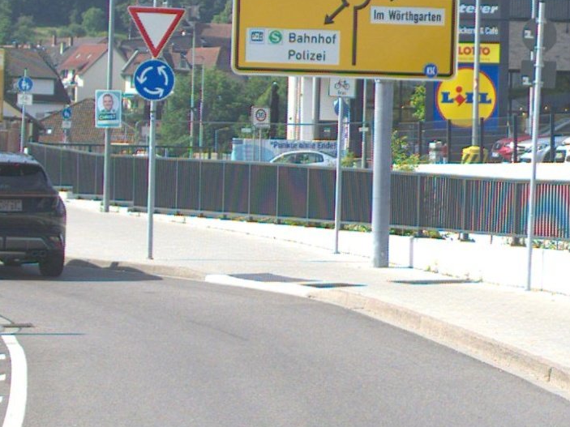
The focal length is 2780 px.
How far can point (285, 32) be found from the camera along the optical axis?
126 feet

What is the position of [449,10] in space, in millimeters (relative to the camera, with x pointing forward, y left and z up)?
(38341, -2267, 2783)

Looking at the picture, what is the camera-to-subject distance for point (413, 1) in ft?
126

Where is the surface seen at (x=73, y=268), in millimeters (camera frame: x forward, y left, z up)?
(37189, 2802, -734)

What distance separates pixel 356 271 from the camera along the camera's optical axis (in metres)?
36.2

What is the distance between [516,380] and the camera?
69.8ft

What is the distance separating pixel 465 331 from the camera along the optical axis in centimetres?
2635

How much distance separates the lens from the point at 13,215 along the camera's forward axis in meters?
36.2

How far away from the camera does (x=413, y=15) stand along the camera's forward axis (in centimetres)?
3840

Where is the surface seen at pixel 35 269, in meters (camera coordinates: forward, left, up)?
(37.46, 3.33, -0.75)

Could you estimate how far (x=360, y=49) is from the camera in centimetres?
3843

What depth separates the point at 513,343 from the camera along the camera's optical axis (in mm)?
24154
